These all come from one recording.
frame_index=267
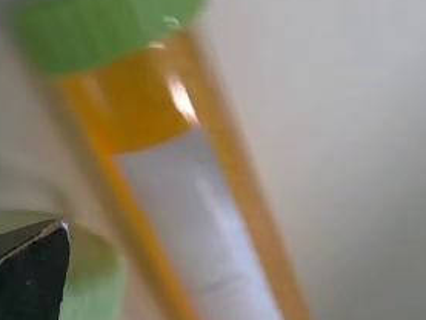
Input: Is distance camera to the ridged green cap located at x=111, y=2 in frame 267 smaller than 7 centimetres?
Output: no
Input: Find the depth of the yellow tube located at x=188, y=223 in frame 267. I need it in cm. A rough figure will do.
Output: 12 centimetres
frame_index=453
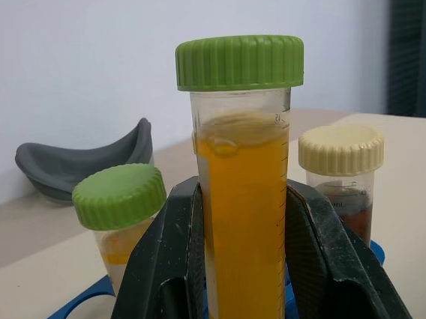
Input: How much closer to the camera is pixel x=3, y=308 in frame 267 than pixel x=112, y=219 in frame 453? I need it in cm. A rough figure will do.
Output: 3 centimetres
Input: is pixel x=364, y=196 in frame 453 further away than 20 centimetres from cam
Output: no
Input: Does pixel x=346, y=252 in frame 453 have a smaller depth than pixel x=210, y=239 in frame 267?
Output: yes
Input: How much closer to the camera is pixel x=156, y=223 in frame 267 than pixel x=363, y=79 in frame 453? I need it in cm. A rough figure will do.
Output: 81 centimetres
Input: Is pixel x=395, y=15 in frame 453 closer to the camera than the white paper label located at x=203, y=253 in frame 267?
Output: no
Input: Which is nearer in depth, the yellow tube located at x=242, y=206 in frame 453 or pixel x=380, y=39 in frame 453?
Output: the yellow tube located at x=242, y=206 in frame 453
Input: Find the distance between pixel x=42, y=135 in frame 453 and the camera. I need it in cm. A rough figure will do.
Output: 44 centimetres
